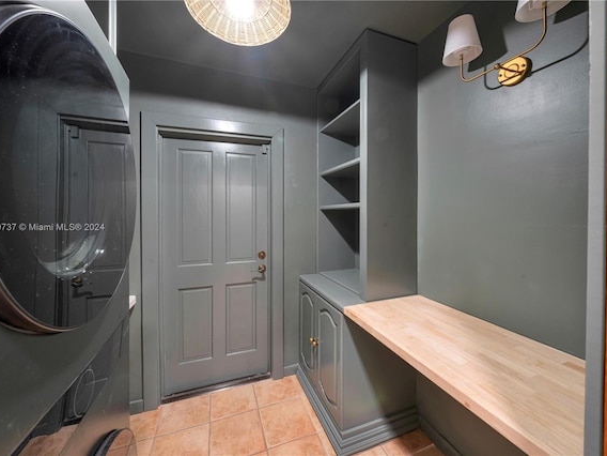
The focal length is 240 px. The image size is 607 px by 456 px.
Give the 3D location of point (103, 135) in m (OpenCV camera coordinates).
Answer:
(-0.54, -0.25, 0.67)

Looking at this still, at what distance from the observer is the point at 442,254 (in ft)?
4.60

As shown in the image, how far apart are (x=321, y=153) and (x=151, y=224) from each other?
143 centimetres

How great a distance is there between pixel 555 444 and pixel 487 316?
697 mm

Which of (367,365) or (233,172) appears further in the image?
(233,172)

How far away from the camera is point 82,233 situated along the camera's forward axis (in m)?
0.58

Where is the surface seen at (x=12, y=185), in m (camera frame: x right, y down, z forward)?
(-0.48, -0.07, 0.41)

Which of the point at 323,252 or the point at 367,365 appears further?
the point at 323,252

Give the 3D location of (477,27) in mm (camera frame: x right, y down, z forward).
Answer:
(891, -1024, 1198)

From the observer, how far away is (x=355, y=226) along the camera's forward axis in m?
2.25

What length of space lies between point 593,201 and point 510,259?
2.88 ft

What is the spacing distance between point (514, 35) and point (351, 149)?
4.16ft

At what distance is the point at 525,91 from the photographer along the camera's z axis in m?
1.00

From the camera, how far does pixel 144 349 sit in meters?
1.73

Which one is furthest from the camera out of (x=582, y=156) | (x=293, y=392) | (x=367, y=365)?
(x=293, y=392)

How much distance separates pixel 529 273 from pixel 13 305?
1546 millimetres

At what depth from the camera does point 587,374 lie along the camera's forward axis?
1.21ft

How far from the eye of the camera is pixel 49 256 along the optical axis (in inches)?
19.1

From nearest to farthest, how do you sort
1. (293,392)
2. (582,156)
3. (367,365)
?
1. (582,156)
2. (367,365)
3. (293,392)

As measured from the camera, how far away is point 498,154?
110cm

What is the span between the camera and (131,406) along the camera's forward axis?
5.58 feet

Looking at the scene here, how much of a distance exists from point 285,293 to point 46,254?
5.51 feet

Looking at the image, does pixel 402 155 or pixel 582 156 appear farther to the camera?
pixel 402 155
